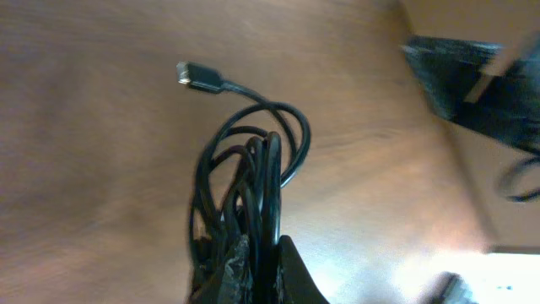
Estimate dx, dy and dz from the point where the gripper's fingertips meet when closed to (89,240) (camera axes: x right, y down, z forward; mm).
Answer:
(-148, 38, 127)

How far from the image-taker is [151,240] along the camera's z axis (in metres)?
0.251

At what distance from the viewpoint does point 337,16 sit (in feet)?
1.933

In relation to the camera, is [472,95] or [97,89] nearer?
[472,95]

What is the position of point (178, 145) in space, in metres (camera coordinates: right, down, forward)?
(-0.098, -0.007, 0.292)

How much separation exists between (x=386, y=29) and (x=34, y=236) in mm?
830

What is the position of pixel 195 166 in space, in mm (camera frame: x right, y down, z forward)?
(-81, 15, 295)

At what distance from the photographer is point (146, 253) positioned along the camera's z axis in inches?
9.65

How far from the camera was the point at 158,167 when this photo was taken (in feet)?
0.893

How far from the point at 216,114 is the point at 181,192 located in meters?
0.104

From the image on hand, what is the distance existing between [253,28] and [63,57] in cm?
25.5

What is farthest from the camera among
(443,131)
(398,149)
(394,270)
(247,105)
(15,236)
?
(443,131)

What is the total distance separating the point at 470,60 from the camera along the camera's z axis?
22.2 cm

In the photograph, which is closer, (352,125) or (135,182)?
(135,182)

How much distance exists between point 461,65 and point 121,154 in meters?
0.307

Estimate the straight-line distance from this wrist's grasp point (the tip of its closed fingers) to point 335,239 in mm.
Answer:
330

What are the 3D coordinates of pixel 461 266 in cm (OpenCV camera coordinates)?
(44.1, 26.2, 62.5)

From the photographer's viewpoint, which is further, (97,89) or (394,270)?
(394,270)

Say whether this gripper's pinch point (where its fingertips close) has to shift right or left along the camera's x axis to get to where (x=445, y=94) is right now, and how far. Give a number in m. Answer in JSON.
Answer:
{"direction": "right", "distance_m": 0.150}

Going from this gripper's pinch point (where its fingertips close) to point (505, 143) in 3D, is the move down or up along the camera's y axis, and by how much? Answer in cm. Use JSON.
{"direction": "up", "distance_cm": 4.1}

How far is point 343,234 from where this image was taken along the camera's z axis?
412 millimetres

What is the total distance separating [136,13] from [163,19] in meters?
0.030

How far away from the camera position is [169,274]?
25.2 cm

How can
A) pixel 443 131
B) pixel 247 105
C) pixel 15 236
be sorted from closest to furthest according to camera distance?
pixel 15 236 < pixel 247 105 < pixel 443 131

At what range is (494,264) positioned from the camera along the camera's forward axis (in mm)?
752

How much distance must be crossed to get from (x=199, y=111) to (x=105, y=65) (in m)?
0.103

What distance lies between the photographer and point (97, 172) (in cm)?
23.9
